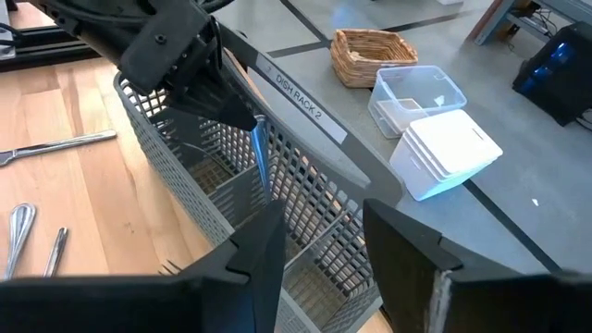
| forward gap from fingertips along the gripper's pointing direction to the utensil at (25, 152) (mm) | 262 |
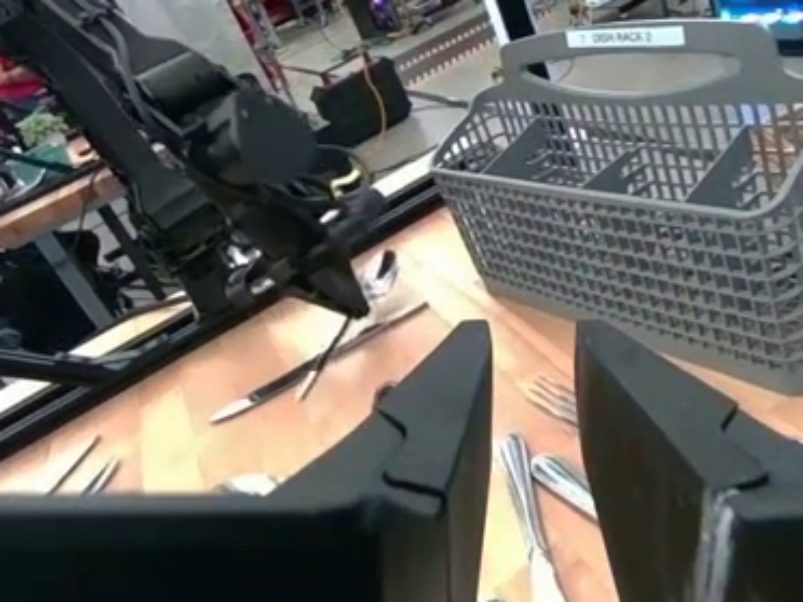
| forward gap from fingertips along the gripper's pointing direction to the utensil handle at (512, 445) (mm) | 286 |
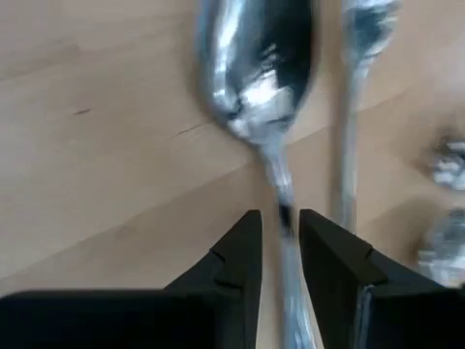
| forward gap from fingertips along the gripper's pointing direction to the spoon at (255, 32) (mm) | 7 |
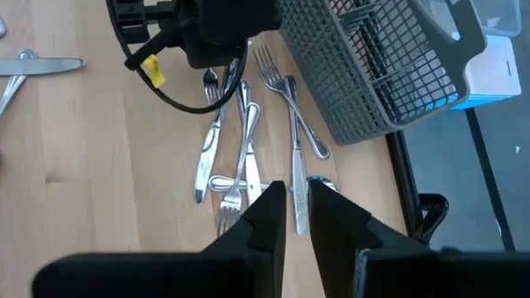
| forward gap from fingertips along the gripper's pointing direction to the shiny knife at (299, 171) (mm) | 275 |
